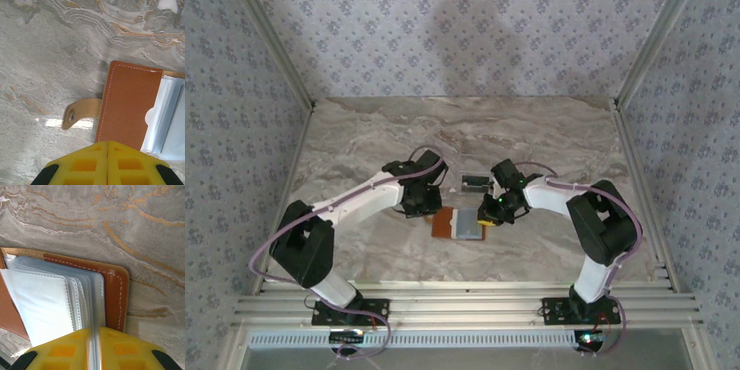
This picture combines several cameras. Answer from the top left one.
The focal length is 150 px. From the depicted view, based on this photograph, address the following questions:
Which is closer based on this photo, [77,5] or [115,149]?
[115,149]

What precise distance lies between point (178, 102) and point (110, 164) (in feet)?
0.434

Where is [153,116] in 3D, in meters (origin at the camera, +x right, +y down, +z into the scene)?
(0.068, 0.026, 0.163)

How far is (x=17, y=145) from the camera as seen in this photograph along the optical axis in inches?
6.81

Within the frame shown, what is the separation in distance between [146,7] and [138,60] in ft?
0.168

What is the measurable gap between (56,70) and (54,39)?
0.029 m

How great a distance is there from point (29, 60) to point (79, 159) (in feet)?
0.369

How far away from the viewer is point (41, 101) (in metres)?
0.161

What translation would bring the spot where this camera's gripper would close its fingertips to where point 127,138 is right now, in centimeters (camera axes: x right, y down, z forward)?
(3.0, 1.7, 7.6)

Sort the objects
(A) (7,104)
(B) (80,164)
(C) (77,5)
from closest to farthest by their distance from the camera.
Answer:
(B) (80,164)
(C) (77,5)
(A) (7,104)

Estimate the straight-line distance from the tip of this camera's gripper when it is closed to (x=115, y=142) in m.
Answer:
0.010

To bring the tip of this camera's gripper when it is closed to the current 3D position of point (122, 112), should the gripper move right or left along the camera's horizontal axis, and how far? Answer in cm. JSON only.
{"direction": "right", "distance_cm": 2.2}

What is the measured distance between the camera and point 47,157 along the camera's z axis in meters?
0.181

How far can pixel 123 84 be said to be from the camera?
14.9 centimetres

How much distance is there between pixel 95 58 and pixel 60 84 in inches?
1.74

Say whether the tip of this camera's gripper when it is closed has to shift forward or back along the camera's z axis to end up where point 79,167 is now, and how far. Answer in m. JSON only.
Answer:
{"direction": "back", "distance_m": 0.022}

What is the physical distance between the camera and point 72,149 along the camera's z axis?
18.0 centimetres

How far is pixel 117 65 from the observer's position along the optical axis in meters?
0.146

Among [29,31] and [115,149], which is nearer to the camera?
[115,149]

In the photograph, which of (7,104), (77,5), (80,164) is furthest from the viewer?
(7,104)

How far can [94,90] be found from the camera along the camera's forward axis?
0.161 meters

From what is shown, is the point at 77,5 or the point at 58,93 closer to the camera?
the point at 77,5

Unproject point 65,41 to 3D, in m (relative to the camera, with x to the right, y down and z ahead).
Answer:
(-0.025, -0.049, 0.145)

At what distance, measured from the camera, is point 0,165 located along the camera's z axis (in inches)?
7.04

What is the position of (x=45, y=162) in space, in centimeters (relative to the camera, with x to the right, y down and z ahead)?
(-5.5, 8.3, 18.2)

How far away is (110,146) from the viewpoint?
0.080 m

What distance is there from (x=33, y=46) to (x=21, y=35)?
1.3 centimetres
